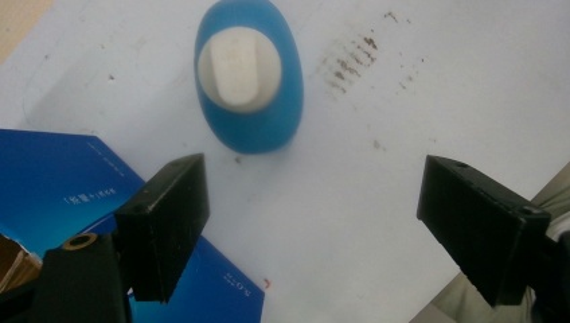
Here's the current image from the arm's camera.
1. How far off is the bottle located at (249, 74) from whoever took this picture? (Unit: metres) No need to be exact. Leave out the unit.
0.10
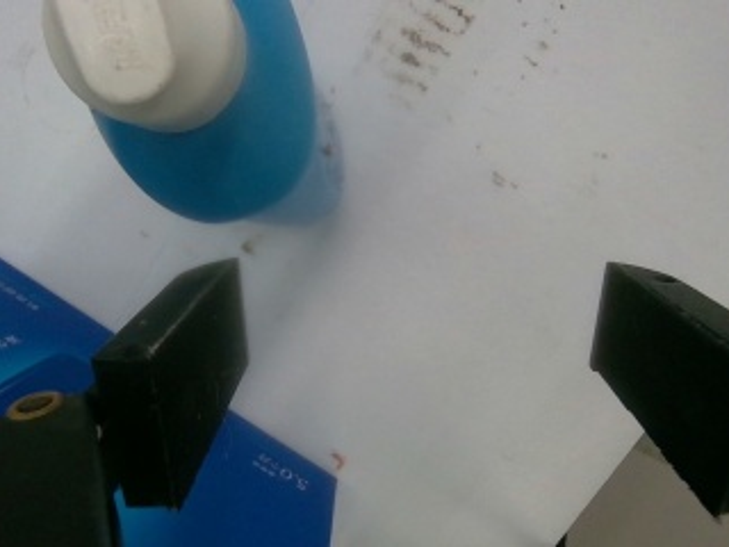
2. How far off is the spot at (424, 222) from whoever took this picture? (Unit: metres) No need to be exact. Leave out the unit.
0.28
